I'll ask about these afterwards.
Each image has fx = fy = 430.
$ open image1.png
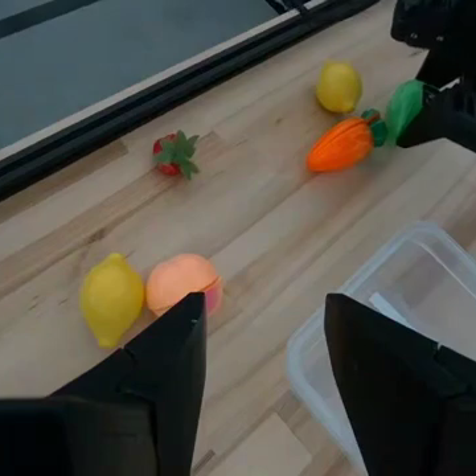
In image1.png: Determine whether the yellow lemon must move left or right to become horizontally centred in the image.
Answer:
Right
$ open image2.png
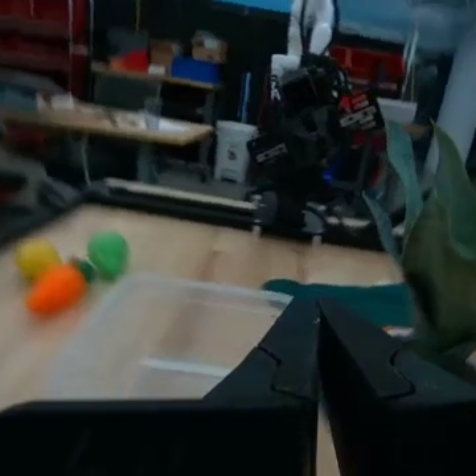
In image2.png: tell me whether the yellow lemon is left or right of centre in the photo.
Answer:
Left
